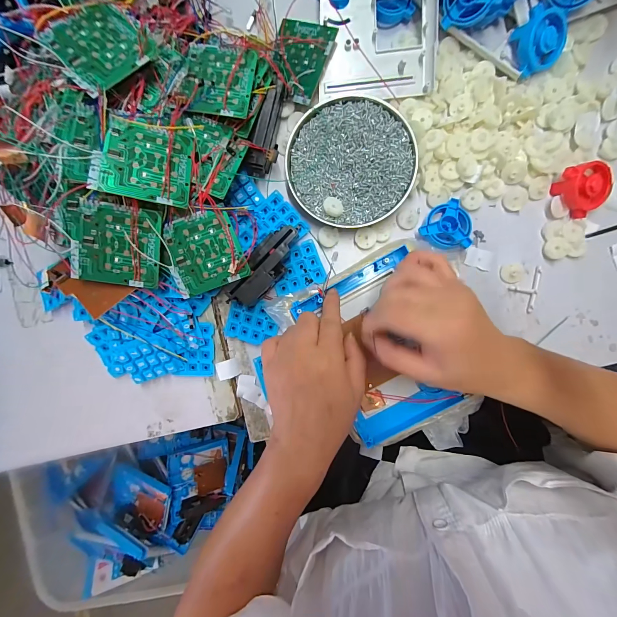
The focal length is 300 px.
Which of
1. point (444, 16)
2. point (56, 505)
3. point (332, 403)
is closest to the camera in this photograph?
point (332, 403)

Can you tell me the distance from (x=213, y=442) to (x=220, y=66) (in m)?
0.716

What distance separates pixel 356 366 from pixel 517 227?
244mm

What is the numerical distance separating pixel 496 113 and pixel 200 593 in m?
0.560

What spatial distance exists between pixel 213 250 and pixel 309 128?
169 millimetres

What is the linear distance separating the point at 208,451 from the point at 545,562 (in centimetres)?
66.4

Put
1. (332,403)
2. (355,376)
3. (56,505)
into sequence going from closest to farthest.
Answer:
(332,403) → (355,376) → (56,505)

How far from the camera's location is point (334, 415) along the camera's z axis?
0.245 metres

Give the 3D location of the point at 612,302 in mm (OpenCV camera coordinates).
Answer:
(334, -7, 326)

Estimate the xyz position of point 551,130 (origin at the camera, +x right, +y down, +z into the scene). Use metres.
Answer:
(0.261, -0.192, 0.319)

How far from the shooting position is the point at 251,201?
0.338 metres

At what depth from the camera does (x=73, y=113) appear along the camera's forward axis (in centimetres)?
26.2

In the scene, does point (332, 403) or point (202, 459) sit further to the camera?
point (202, 459)

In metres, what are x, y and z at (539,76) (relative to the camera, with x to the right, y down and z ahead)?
(0.245, -0.246, 0.315)

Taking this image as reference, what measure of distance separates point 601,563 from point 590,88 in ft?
1.419

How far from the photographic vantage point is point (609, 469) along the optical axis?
0.243 m

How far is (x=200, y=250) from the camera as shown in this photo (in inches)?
11.45

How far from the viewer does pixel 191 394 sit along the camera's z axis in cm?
34.5

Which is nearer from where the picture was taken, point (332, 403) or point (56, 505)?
point (332, 403)

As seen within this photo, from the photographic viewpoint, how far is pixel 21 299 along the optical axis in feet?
1.182

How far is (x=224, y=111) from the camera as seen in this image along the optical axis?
0.283 meters

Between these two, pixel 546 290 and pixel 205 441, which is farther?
pixel 205 441

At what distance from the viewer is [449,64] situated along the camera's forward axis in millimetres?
323
